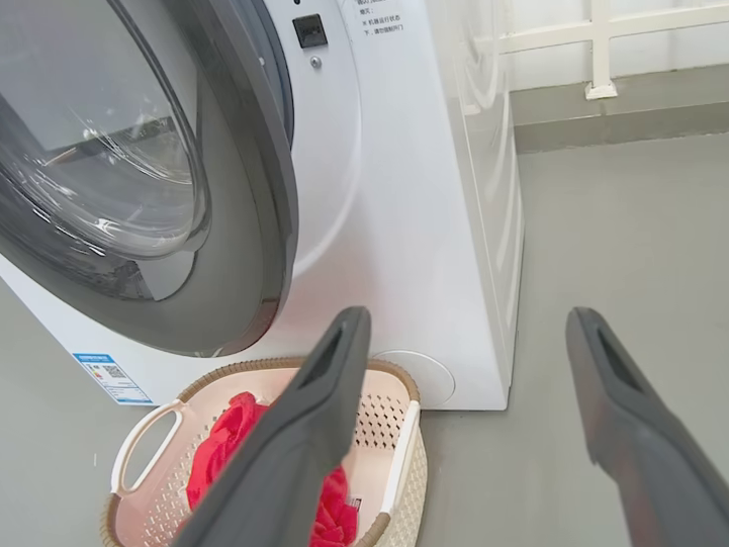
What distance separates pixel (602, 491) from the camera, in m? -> Pixel (602, 491) is at a depth of 0.484 m.
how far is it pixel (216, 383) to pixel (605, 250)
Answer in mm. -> distance from pixel (216, 383) to pixel (605, 250) is roughly 608 mm
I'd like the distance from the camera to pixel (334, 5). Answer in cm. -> The range from the camera to pixel (334, 5) is 36.6 cm.
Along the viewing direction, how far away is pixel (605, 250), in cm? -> The range from the camera to pixel (605, 250) is 77.3 cm.
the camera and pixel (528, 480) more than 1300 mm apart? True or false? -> False
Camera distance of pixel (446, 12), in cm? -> In camera coordinates, pixel (446, 12) has a depth of 37.1 cm.
